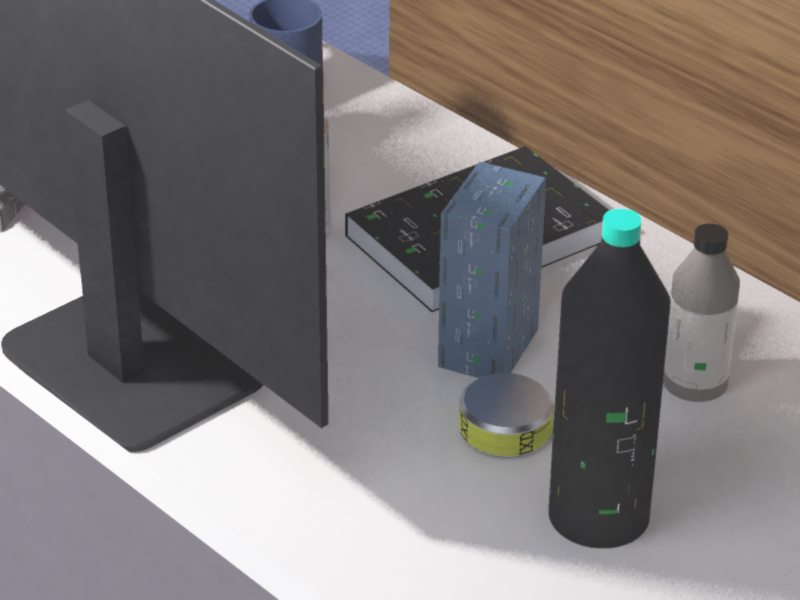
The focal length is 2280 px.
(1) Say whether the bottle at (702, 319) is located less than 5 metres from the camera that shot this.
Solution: yes
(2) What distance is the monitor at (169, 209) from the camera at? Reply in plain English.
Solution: That's 1.95 metres.
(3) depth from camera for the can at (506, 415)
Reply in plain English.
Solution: 2.03 metres from the camera.
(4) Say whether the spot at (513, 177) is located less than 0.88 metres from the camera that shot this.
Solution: no
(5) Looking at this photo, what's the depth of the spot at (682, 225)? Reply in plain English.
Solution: I'd say 2.59 metres.
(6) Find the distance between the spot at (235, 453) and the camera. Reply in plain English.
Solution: Maybe 2.04 metres.
